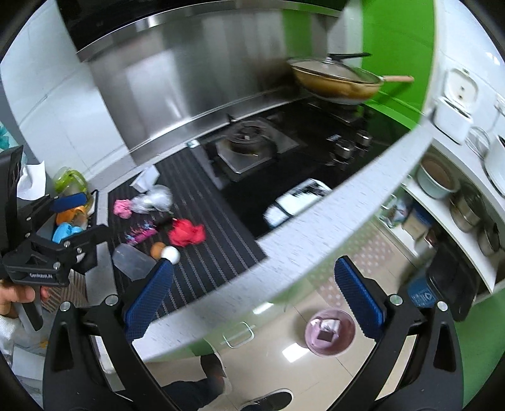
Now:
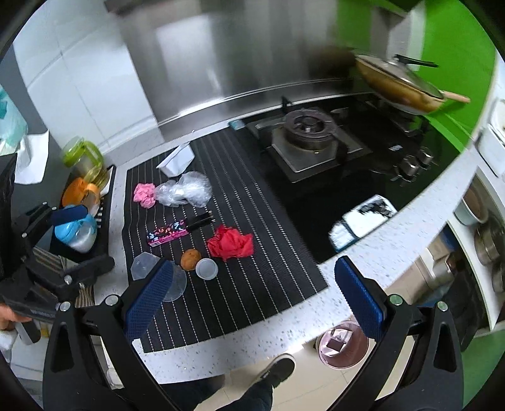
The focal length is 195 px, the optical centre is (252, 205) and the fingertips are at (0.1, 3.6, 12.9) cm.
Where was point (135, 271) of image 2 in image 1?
[115, 258]
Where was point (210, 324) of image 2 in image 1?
[176, 299]
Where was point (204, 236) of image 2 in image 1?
[167, 231]
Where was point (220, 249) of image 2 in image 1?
[178, 238]
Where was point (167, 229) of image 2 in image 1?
[140, 229]
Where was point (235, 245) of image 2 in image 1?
[188, 232]
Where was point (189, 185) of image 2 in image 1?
[154, 195]
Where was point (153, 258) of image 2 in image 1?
[128, 247]
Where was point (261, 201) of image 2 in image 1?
[210, 199]
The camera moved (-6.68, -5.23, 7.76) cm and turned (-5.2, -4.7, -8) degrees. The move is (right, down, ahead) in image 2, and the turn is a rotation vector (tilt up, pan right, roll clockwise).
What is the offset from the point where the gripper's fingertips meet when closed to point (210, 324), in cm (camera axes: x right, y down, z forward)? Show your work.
Same point in image 1: (176, 299)
Lens distortion: too large to triangulate
Depth by eye ≈ 23.0 cm
Right of the camera ≈ -5.9 cm
Down from the camera ≈ 16.6 cm
Offset = (right, down, depth) − fingertips = (-5.9, 16.6, 23.0) − (0.1, 3.6, 12.9) = (-6.0, 13.0, 10.1) cm
If I closed now, would that point be between the fingertips? no
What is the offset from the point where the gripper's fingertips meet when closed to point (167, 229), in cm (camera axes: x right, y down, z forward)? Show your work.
Same point in image 1: (140, 229)
Lens distortion: large, but it mostly cancels out here
With the camera's turn undone = (140, 229) rotated by (5.2, 4.7, 8) degrees = (160, 197)
Parallax in y = 197 − 229 = -32 px
Pixels from centre = 197 − 205 = -8 px
Depth = (focal length × move down − pixels from centre × move ahead) / parallax = (195 × (-5.23) − (-8) × 7.76) / (-32) = (-1019.85 − (-62.08)) / (-32) = -957.77 / (-32) = 29.9 cm
Right of the camera ≈ -14.1 cm
Down from the camera ≈ 4.0 cm
Offset = (right, down, depth) − fingertips = (-14.1, 4.0, 29.9) − (0.1, 3.6, 12.9) = (-14.2, 0.4, 17.0) cm
If I closed now, would that point be between the fingertips? no
